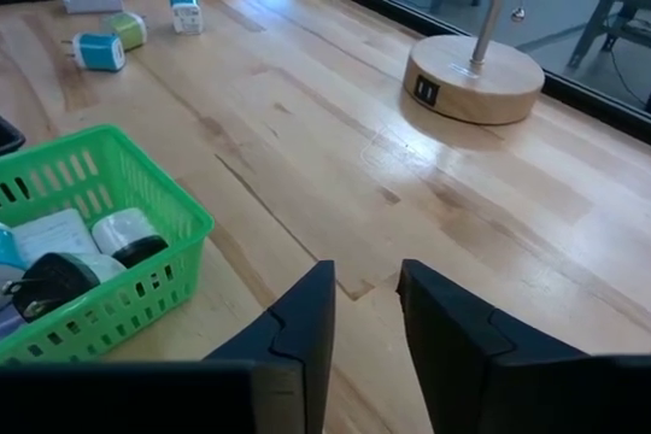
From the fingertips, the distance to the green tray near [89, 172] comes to 21 centimetres.
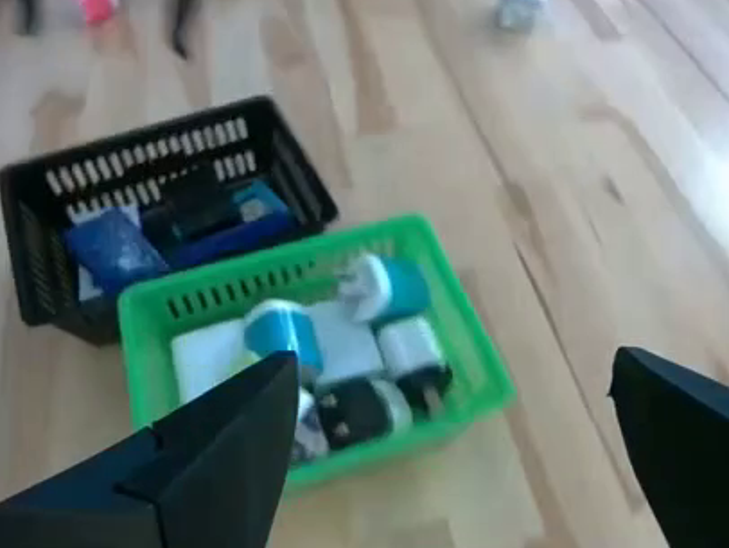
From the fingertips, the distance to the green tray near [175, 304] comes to 21 centimetres.
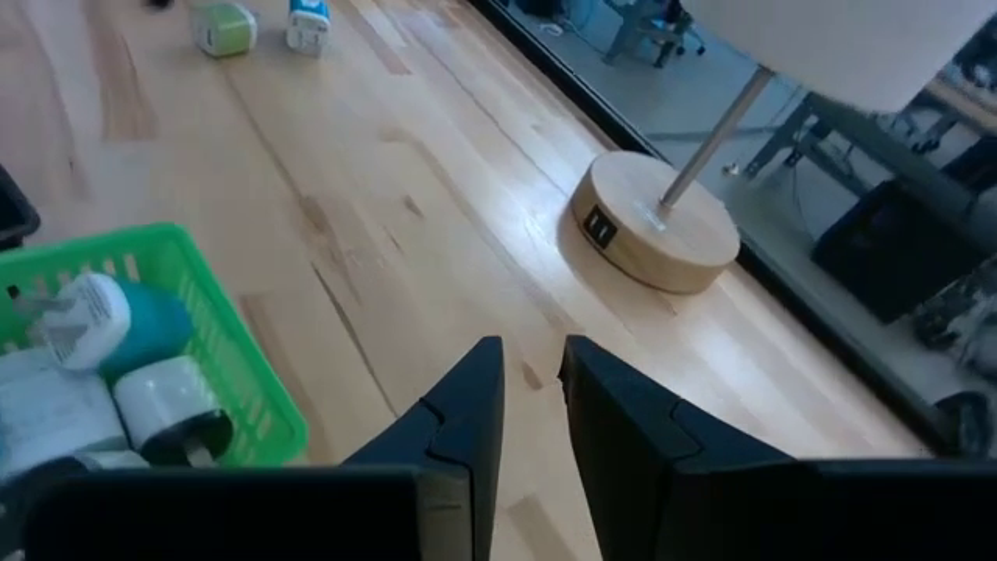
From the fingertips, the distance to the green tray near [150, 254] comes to 18 centimetres.
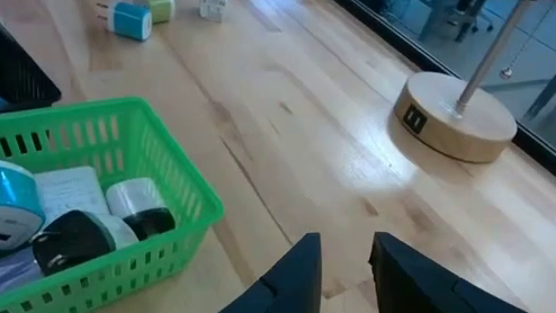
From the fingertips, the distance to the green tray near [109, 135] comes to 20 centimetres.
